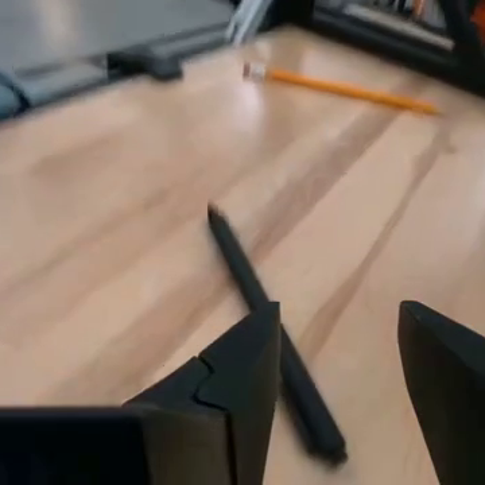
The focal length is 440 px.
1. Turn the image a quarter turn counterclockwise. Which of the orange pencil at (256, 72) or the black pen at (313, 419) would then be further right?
the black pen
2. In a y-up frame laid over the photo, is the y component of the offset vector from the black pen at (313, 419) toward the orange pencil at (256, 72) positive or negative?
positive
